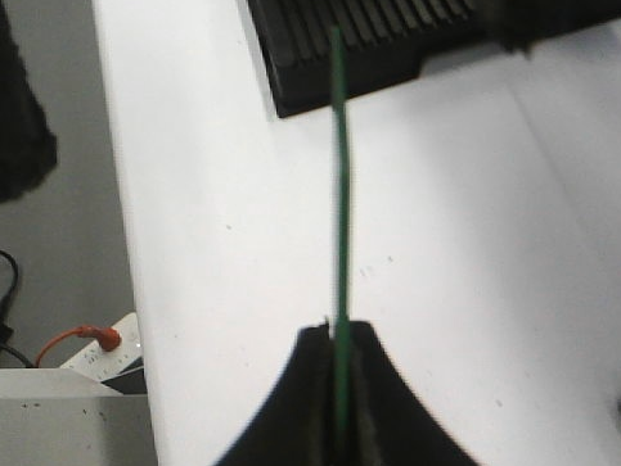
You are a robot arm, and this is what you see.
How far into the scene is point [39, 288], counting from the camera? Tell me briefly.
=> Point [39, 288] lies at roughly 125.6 cm from the camera.
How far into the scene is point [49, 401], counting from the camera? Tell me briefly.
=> Point [49, 401] lies at roughly 71.5 cm from the camera.
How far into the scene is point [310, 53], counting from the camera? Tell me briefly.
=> Point [310, 53] lies at roughly 36.9 cm from the camera.
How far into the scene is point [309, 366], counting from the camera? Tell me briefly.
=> Point [309, 366] lies at roughly 9.7 cm from the camera.
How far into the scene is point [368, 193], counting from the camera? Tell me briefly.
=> Point [368, 193] lies at roughly 36.4 cm from the camera.
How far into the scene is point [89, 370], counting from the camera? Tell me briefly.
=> Point [89, 370] lies at roughly 113.6 cm from the camera.
